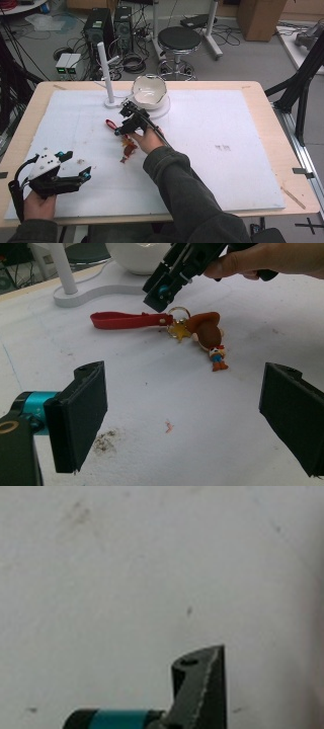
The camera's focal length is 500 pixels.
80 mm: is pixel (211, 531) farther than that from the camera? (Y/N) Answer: Y
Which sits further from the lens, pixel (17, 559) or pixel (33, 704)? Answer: pixel (17, 559)
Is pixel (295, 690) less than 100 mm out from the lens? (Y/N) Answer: N
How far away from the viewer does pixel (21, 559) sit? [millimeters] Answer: 203 mm
